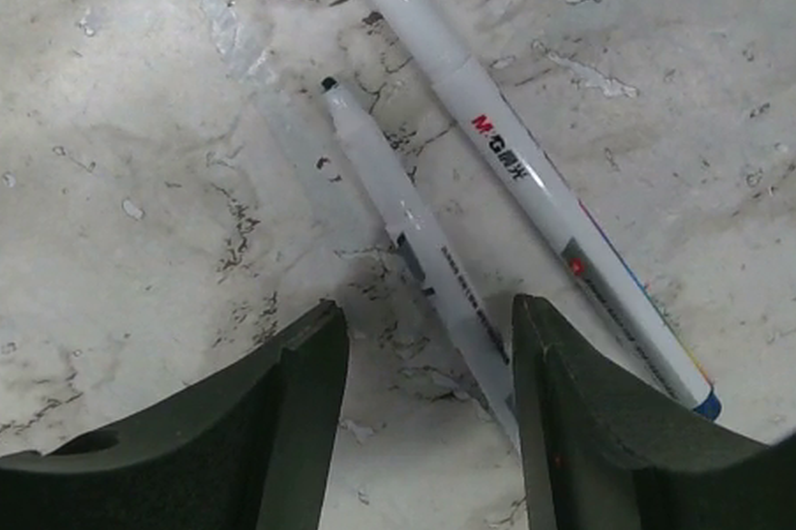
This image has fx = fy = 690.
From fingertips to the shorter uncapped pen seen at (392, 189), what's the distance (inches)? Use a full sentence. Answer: The distance separating the shorter uncapped pen from the fingertips is 1.1 inches.
